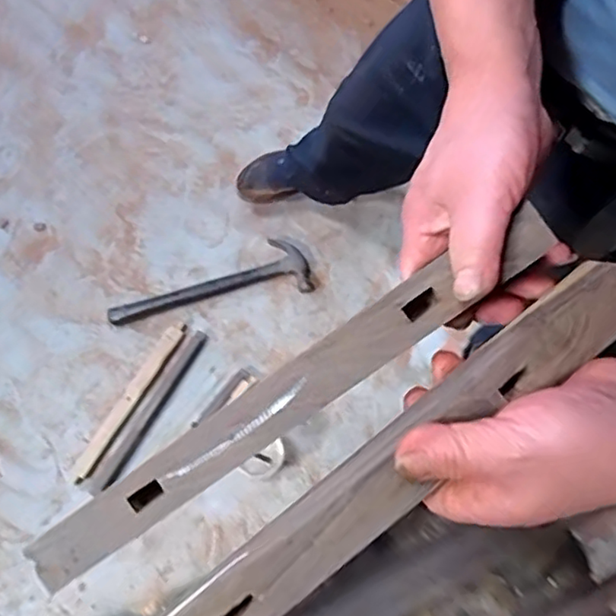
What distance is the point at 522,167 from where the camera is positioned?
30.0 centimetres

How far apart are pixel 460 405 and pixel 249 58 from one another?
1.34m

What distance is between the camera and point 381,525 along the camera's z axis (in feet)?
1.00

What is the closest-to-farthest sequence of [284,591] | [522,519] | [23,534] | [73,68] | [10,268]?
[522,519] < [284,591] < [23,534] < [10,268] < [73,68]

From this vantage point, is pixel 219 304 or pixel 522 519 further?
pixel 219 304

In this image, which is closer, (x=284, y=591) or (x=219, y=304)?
(x=284, y=591)

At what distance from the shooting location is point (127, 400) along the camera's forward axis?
1.17 m

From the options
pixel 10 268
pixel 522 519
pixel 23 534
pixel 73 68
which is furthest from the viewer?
pixel 73 68

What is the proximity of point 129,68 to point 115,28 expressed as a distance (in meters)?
0.14

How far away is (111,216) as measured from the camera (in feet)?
4.33

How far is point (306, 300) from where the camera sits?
1.24 meters

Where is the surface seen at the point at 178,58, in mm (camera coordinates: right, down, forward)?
(-308, -591, 1443)

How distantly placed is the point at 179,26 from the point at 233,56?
0.16 m

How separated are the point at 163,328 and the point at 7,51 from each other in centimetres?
83.1

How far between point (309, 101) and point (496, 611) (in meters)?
1.22

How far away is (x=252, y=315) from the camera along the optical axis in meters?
1.24

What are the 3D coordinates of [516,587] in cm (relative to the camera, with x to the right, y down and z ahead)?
(14.3, 19.2, 41.8)

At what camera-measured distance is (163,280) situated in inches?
49.84

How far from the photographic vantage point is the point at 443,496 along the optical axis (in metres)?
0.31

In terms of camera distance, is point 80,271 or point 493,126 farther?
point 80,271

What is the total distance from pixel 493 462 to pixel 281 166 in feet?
3.33

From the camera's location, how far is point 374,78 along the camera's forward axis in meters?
0.71

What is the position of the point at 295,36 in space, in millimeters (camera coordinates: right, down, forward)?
(-30, -656, 1467)
